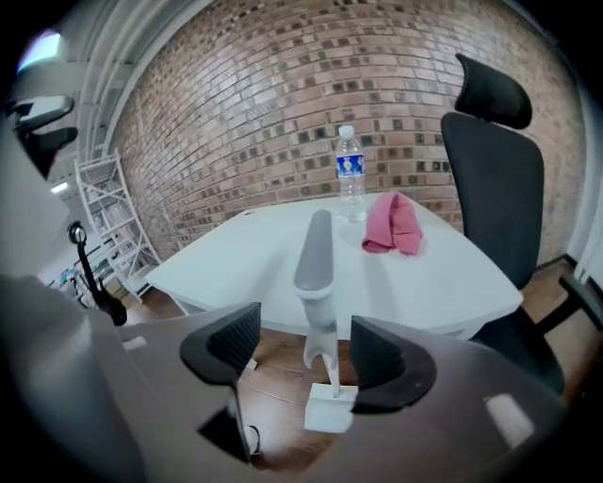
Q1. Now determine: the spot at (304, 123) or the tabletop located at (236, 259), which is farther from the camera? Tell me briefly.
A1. The spot at (304, 123) sits farther back.

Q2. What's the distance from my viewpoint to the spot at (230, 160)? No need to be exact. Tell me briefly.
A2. The camera is 653 mm from the spot at (230, 160).

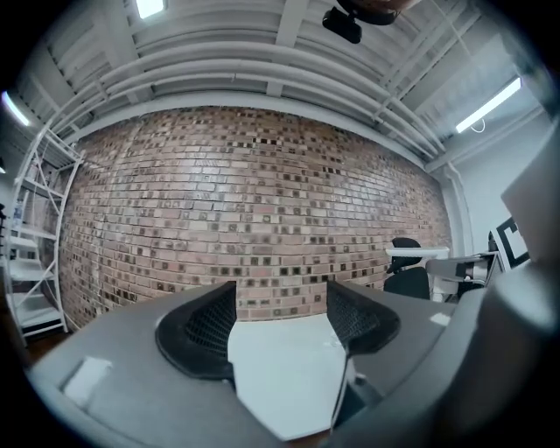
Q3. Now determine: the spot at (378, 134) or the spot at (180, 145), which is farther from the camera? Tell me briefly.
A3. The spot at (378, 134) sits farther back.

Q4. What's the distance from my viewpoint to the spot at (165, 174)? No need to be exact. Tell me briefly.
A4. The camera is 662 mm from the spot at (165, 174).

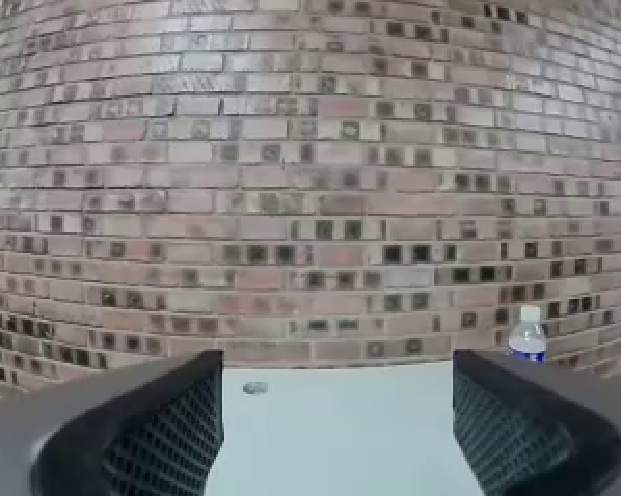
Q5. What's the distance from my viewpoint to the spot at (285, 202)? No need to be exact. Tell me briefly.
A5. The camera is 713 mm from the spot at (285, 202).

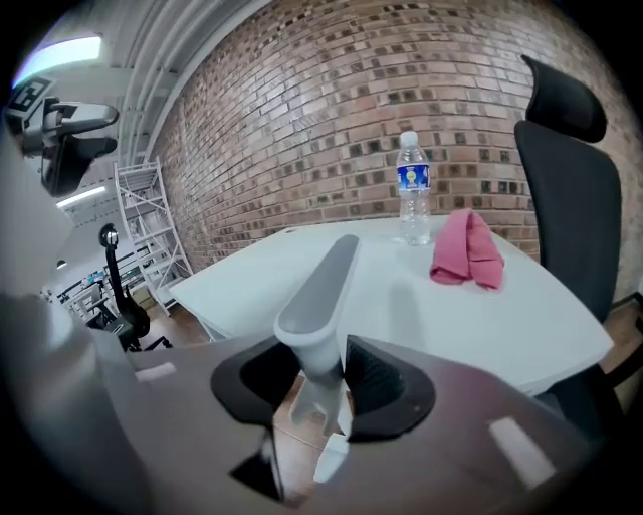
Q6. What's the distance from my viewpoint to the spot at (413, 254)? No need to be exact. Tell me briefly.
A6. The camera is 256 mm from the spot at (413, 254).

